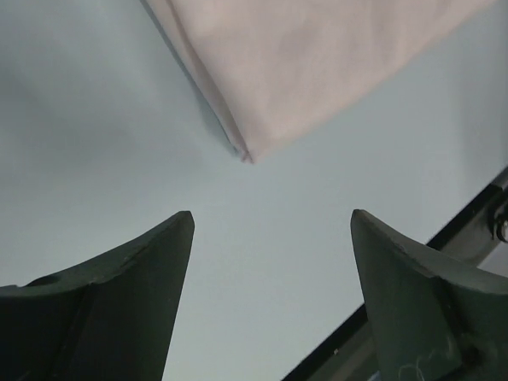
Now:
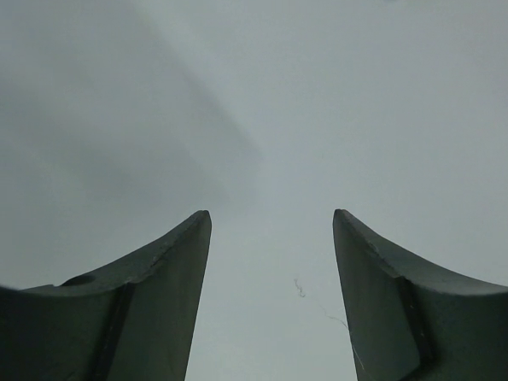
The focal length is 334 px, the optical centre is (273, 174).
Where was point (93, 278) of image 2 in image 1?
on the gripper
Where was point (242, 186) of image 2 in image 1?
out of view
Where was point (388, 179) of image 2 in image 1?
out of view
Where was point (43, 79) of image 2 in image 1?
out of view
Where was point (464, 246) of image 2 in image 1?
[361, 116]
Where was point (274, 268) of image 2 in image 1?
[117, 61]
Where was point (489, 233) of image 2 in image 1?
[388, 110]
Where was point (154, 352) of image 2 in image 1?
on the gripper
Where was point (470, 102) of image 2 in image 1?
out of view
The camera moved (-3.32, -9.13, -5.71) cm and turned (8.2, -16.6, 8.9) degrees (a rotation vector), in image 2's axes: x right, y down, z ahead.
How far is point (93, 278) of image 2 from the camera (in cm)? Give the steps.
Match in image 1: it moves with the camera, so can't triangulate
Depth by eye: about 7.5 cm
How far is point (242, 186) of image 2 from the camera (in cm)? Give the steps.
Match in image 1: out of view, so can't triangulate
Depth by eye: about 22.6 cm
